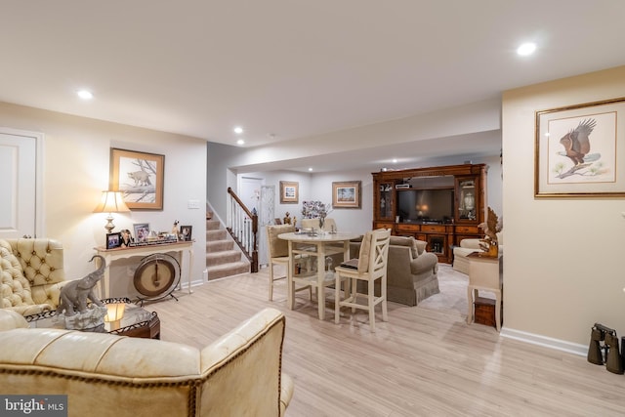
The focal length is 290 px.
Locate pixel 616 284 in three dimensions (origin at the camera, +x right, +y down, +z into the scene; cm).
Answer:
(258, 65, 248)

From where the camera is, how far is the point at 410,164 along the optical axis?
7531mm

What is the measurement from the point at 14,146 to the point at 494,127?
534cm

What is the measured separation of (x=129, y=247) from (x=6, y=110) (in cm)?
198

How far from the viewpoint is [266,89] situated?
294cm

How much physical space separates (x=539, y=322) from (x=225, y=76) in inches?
147

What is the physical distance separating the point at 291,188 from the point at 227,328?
222 inches

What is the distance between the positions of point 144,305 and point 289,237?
2252 millimetres

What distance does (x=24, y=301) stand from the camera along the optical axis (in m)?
2.58

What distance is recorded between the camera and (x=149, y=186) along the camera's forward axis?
443 centimetres

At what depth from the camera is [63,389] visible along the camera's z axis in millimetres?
651

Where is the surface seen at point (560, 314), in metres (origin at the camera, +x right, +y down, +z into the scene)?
(2.29, 0.98, 2.71)

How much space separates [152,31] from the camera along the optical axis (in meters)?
1.96

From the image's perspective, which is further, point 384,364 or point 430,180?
point 430,180

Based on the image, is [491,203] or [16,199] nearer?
[16,199]

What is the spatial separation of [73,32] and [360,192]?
7.11 metres

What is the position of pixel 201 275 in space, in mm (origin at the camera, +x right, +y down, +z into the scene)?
(-1904, 1158, 5031)

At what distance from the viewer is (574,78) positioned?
8.59 ft

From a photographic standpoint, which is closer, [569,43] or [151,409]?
[151,409]

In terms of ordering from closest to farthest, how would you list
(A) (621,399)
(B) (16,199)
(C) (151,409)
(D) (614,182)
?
1. (C) (151,409)
2. (A) (621,399)
3. (D) (614,182)
4. (B) (16,199)

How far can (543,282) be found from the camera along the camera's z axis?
2.79 metres

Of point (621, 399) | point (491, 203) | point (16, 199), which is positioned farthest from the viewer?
point (491, 203)

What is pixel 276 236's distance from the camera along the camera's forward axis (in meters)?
4.14
